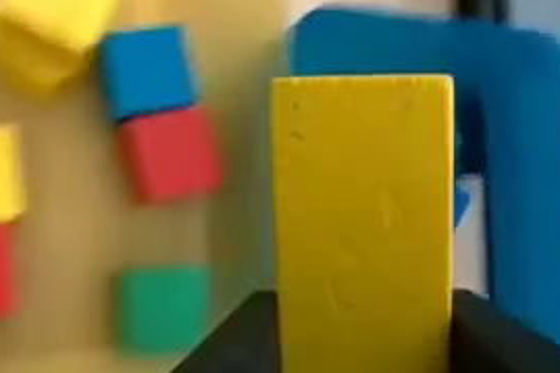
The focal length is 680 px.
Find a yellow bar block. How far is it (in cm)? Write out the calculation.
Location: (361, 128)
Endpoints: (280, 325), (448, 325)
Apparent span = 448 − 280 = 168 px
Physical span ≈ 2.3 cm
Depth = focal length × physical span ÷ apparent span = 680 × 2.3 ÷ 168 = 9.3 cm
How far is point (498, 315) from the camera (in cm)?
9.4
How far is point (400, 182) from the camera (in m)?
0.09
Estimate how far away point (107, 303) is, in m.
0.26
